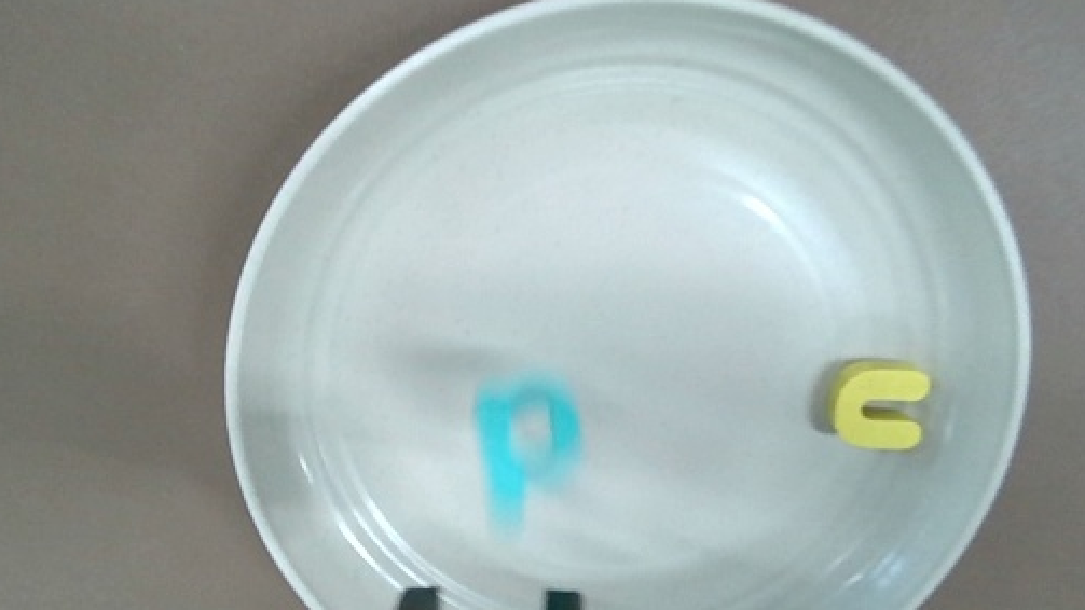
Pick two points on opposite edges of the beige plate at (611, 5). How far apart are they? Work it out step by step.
Actual size ~ 19.5 cm
Edges: (225, 379), (1029, 332)
Size in pixels = sqrt((1029 - 225)**2 + (379 - 332)**2) = 805 px
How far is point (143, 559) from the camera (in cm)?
24.1
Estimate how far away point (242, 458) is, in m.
0.204
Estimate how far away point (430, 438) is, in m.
0.227
